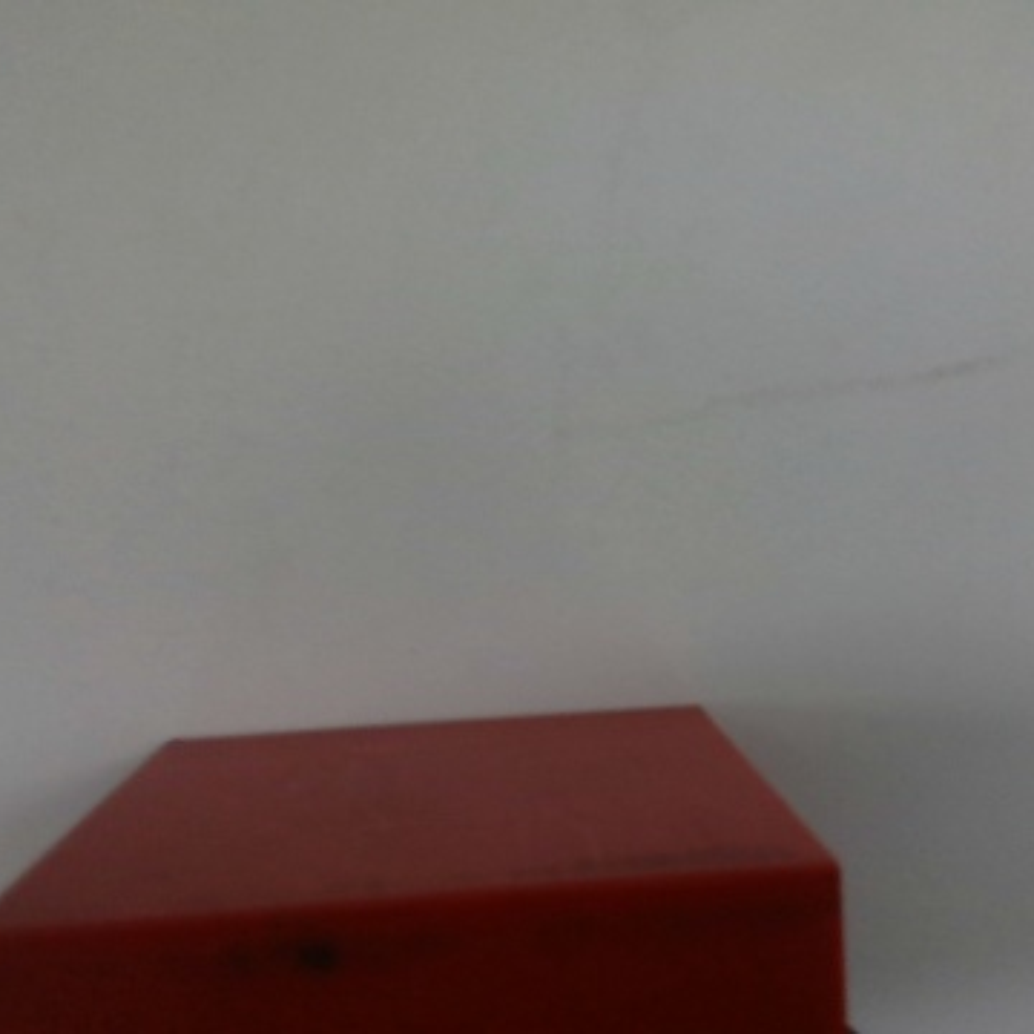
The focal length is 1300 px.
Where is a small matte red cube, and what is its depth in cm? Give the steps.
Location: (550, 874)
Edges: (33, 870), (837, 870)
Apparent size = 837 − 33 = 804 px
Actual size ≈ 5.8 cm
Distance from the camera = focal length × actual size ÷ apparent size = 1300 × 5.8 ÷ 804 = 9.4 cm
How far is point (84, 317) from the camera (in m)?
0.124
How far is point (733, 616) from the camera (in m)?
0.127
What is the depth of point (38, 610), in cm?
12.8
